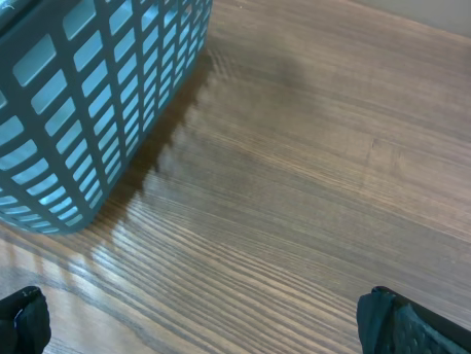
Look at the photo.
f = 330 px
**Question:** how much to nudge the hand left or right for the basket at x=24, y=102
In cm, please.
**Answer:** left: 9cm

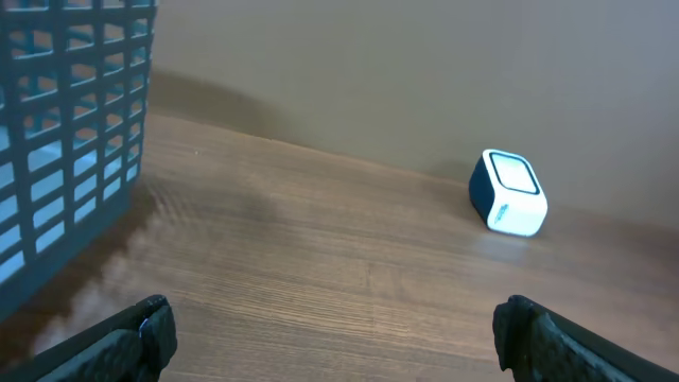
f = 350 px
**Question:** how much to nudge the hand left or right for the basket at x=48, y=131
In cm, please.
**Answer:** left: 18cm

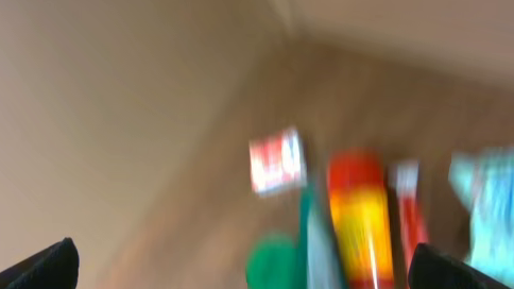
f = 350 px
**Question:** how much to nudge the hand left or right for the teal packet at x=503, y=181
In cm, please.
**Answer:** right: 24cm

